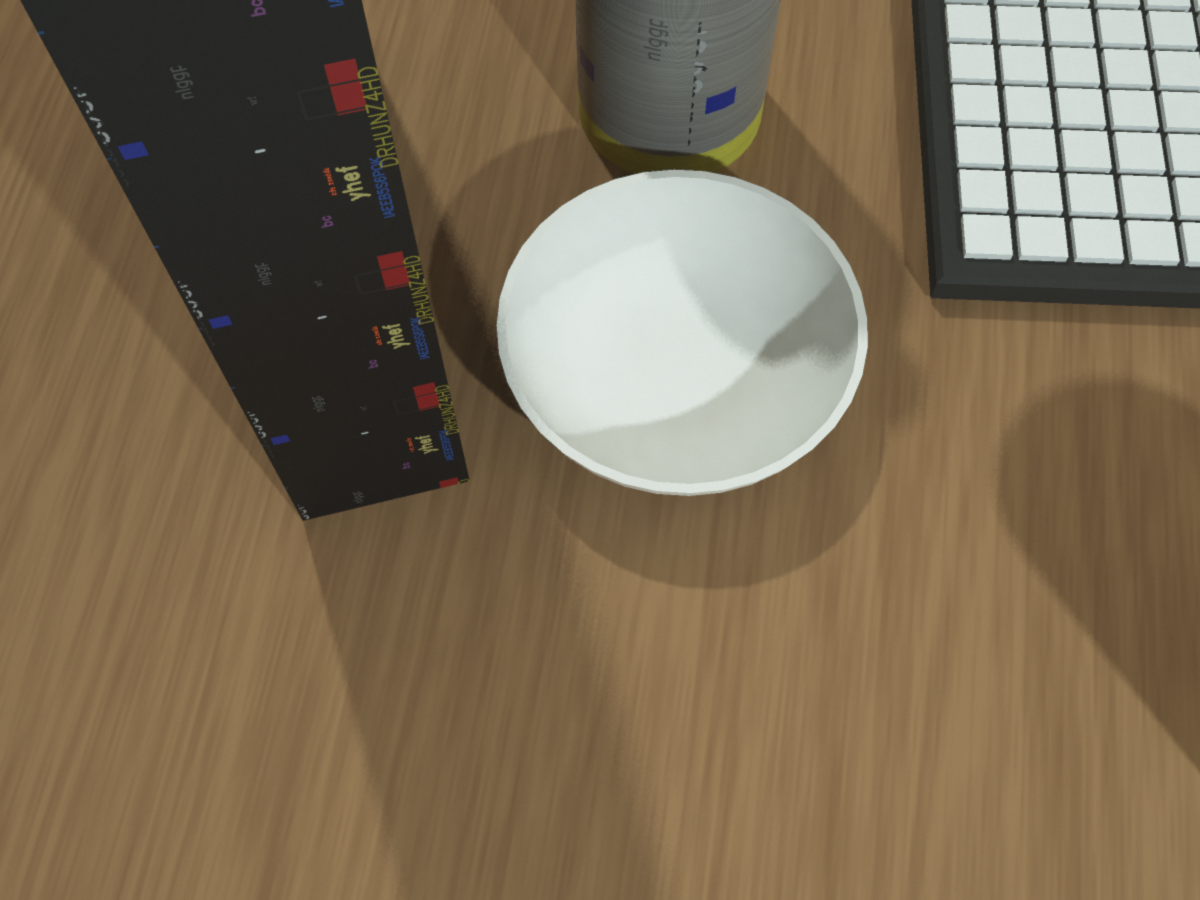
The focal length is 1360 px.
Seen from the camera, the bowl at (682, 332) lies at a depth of 47 centimeters.
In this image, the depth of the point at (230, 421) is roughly 46 centimeters.
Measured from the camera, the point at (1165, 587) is 44 centimeters away.
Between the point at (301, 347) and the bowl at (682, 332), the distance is 16 centimeters.
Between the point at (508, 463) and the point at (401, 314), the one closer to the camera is the point at (401, 314).
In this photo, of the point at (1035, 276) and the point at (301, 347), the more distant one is the point at (1035, 276).
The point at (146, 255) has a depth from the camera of 49 centimeters.
